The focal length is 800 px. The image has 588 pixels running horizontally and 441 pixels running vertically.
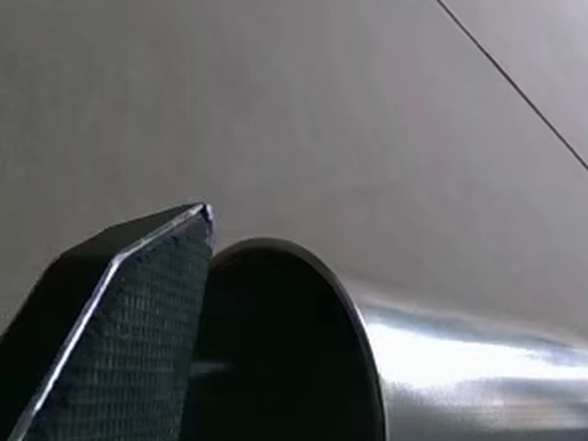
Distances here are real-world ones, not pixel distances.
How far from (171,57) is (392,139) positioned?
64mm

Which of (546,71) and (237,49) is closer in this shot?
(237,49)

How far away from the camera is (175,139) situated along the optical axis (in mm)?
168

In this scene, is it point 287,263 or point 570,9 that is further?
point 570,9

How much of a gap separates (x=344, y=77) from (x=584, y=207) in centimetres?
10.2

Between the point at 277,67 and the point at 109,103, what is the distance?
0.152 feet

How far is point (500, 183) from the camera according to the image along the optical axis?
0.230 metres

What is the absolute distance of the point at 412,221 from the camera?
0.659 ft

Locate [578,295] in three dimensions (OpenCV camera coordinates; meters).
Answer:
(0.085, 0.023, 0.232)

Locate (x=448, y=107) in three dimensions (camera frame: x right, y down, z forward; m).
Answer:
(0.045, -0.033, 0.228)

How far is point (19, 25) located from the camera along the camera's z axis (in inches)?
6.17

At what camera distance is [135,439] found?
0.266 ft

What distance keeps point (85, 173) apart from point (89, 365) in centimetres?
8.8

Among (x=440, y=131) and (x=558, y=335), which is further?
(x=440, y=131)

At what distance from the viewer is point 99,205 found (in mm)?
153

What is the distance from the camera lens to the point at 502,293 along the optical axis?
21.1cm

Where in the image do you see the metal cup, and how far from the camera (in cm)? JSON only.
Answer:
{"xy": [414, 437], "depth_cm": 11.4}

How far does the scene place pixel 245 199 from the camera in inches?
6.79
